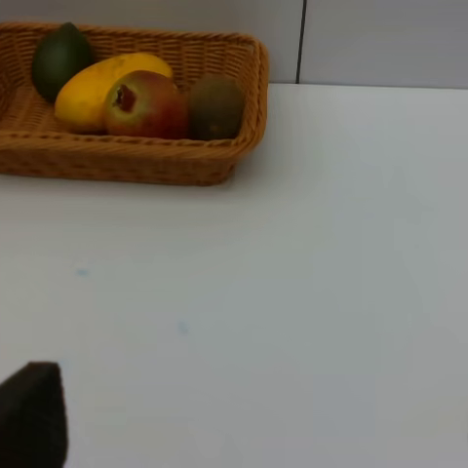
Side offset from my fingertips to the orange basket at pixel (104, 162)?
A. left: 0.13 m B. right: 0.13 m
A.
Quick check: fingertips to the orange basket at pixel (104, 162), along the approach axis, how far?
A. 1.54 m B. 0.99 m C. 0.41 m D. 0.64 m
C.
